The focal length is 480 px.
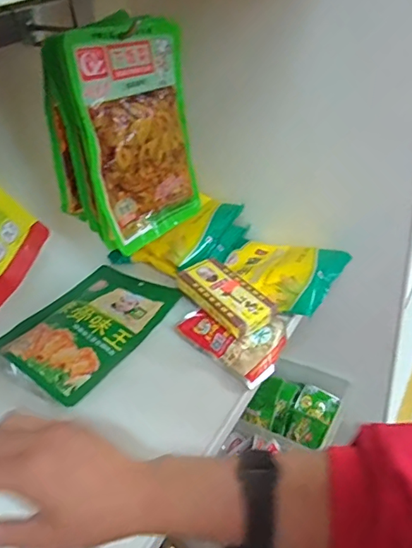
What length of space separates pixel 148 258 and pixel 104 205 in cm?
25.9

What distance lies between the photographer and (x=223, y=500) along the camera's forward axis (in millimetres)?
327

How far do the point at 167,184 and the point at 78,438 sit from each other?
265 mm

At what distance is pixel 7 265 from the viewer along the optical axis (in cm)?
44.3

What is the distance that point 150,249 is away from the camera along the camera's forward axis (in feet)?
2.267

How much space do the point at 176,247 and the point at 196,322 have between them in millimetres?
120

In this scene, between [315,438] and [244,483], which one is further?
[315,438]

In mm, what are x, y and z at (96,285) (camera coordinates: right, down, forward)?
(-152, 16, 681)

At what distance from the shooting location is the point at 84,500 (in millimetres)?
322

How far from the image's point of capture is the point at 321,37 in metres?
0.539

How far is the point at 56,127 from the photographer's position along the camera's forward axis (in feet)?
1.472

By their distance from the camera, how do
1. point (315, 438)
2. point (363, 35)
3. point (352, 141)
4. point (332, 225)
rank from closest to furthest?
point (363, 35) < point (352, 141) < point (332, 225) < point (315, 438)

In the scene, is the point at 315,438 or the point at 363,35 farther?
the point at 315,438

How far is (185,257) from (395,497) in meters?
0.416

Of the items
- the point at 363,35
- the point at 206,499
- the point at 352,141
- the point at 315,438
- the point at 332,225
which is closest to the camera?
the point at 206,499

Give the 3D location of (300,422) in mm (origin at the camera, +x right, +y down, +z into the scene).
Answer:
(155, 243, 802)

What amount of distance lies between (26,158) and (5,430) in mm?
365

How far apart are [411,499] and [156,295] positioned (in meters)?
0.436

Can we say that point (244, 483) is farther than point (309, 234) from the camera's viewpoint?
No

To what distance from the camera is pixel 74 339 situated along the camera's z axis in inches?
22.91

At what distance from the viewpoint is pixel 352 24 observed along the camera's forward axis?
509mm

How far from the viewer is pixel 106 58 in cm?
41.5

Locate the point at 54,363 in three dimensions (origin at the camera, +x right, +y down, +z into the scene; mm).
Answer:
(-170, 100, 550)
